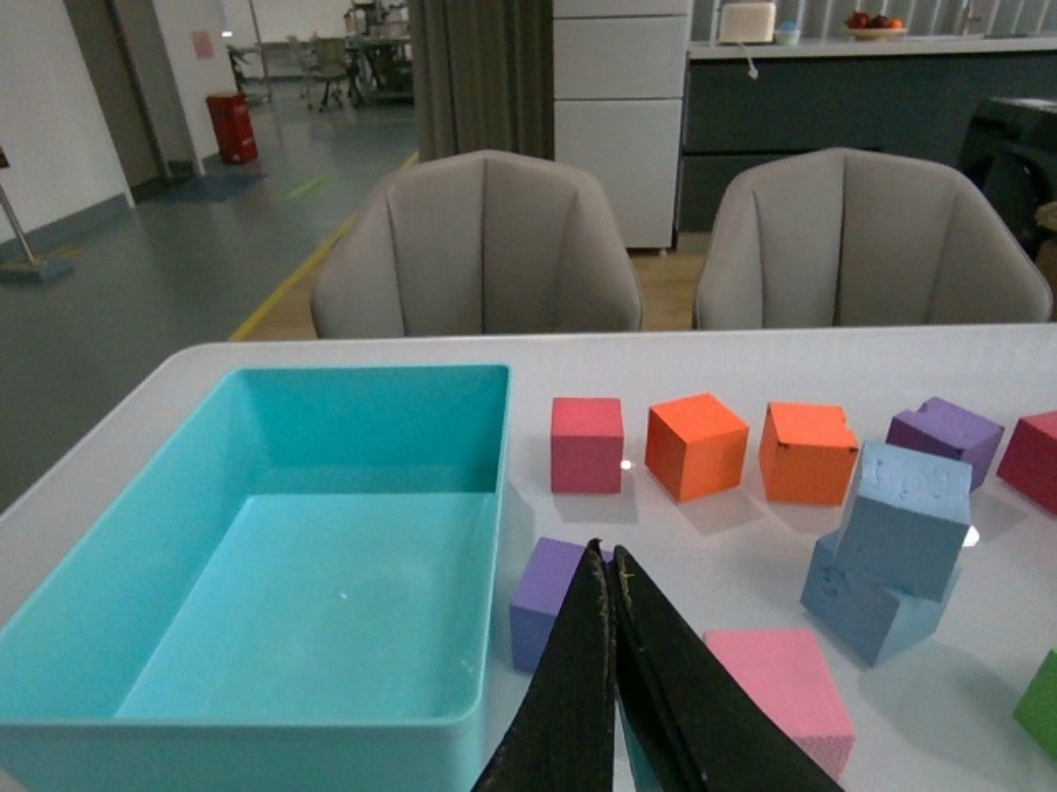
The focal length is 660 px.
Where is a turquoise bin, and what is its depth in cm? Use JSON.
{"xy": [299, 546], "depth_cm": 50.7}
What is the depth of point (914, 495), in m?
0.364
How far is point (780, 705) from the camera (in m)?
0.315
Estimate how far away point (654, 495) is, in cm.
55.3
